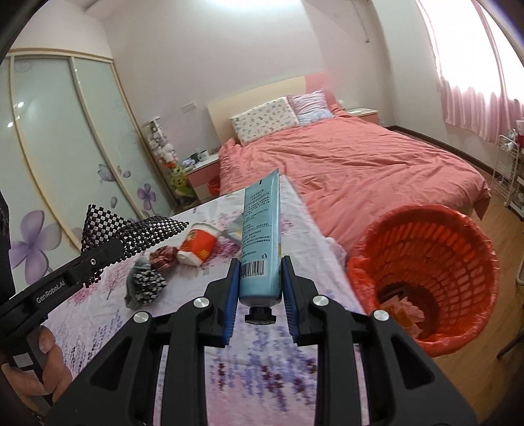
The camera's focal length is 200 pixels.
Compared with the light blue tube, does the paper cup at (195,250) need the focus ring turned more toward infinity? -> Yes
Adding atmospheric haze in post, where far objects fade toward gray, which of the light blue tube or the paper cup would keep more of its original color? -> The light blue tube
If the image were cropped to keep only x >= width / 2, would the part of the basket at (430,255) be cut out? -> No
